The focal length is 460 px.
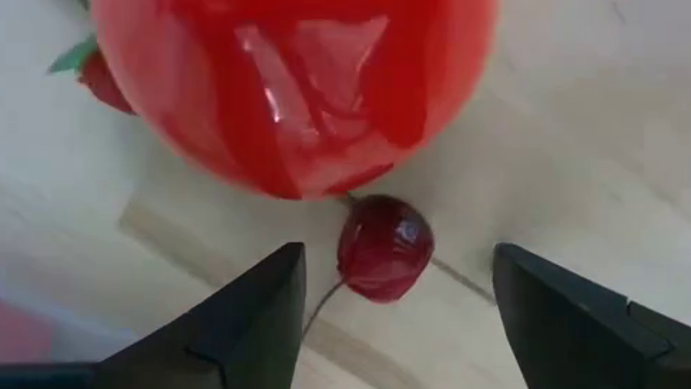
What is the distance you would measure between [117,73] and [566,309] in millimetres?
77

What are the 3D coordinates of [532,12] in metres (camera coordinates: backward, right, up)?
(-0.087, 0.036, 0.035)

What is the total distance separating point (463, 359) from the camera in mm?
124

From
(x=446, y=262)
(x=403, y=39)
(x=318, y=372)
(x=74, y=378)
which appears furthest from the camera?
(x=318, y=372)

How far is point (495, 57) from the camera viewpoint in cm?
9.1

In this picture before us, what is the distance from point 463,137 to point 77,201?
100 mm

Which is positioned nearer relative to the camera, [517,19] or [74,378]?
[74,378]

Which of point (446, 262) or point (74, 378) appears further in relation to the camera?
point (446, 262)

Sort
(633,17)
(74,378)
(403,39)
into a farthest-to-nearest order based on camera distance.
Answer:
(633,17) → (403,39) → (74,378)

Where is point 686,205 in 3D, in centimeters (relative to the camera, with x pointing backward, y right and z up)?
(-9.6, 7.4, -0.2)

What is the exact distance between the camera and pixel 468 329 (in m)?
0.12

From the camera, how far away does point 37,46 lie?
0.11 meters

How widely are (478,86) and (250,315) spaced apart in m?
0.06

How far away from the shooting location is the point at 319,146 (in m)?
0.06

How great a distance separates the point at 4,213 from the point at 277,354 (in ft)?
0.32

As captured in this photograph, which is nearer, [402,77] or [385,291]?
[402,77]

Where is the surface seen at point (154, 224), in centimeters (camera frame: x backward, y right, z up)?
(-12.4, -5.0, -0.8)

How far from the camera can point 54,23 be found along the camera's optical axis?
106 millimetres

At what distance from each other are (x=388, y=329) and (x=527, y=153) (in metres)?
0.06

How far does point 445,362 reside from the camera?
0.12 meters

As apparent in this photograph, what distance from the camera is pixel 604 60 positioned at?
0.287ft

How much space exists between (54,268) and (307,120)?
0.12m

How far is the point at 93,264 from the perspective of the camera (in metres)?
0.13
